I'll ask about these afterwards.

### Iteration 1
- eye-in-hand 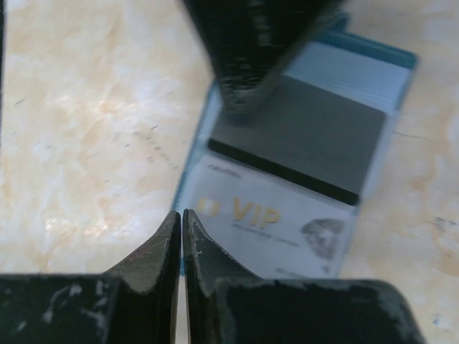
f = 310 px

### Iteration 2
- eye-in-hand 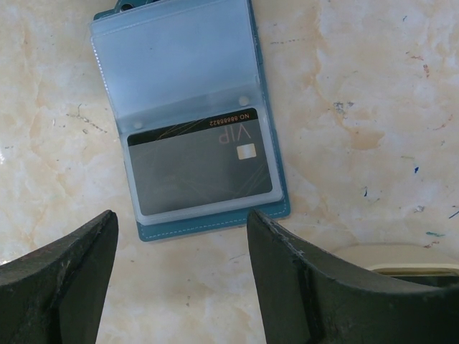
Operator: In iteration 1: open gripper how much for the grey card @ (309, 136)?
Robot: About 2.7 inches across.
